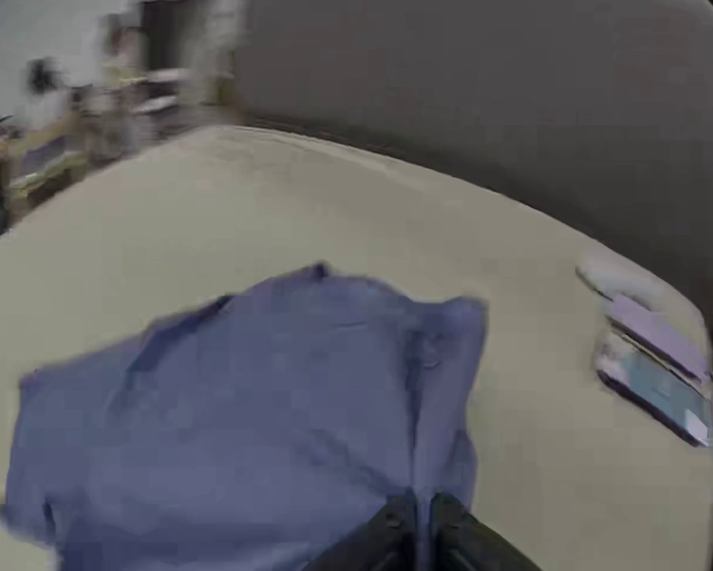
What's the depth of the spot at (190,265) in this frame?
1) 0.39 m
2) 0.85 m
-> 1
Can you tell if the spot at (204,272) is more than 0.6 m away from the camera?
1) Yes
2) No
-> 2
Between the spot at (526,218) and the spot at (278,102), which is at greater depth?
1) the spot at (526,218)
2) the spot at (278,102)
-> 2
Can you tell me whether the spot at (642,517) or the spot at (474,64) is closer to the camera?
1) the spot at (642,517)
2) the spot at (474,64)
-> 1
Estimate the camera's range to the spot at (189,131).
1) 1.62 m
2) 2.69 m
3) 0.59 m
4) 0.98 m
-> 4
